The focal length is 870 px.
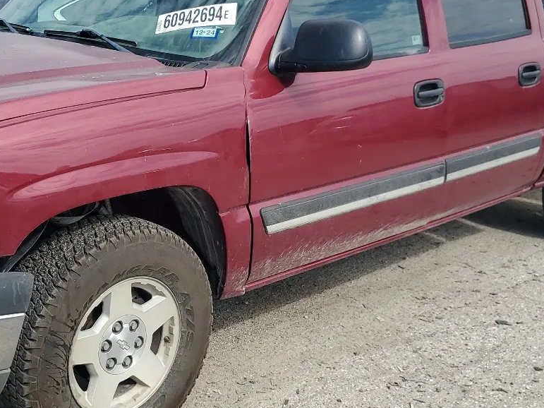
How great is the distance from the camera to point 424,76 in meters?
3.95

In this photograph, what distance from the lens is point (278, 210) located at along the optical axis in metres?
3.41

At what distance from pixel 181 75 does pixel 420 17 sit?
1.48 meters

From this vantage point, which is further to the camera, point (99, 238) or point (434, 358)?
point (434, 358)

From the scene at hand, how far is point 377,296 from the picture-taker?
4610 millimetres

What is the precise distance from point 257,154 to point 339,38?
0.52 m

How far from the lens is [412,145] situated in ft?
13.0

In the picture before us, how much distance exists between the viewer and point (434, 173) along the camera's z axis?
13.7ft

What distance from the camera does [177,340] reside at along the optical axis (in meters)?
3.10

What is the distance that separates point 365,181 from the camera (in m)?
3.79

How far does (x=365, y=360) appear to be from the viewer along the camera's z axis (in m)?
3.88

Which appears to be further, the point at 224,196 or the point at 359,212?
the point at 359,212

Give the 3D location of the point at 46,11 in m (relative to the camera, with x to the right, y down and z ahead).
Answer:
(-1.02, -0.88, 3.89)

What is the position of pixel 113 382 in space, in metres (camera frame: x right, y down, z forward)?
(-0.54, 0.60, 2.93)

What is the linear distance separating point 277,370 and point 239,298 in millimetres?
848

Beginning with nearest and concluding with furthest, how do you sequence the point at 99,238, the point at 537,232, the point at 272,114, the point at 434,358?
the point at 99,238 < the point at 272,114 < the point at 434,358 < the point at 537,232

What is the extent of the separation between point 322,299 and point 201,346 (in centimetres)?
145

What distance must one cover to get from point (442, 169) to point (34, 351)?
2275 mm

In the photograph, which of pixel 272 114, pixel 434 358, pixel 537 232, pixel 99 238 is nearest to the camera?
pixel 99 238

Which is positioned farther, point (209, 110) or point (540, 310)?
point (540, 310)

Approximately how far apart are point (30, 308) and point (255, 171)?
3.39 ft

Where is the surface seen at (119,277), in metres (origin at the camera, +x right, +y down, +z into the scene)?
(-0.49, 0.24, 2.81)

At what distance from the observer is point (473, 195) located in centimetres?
455
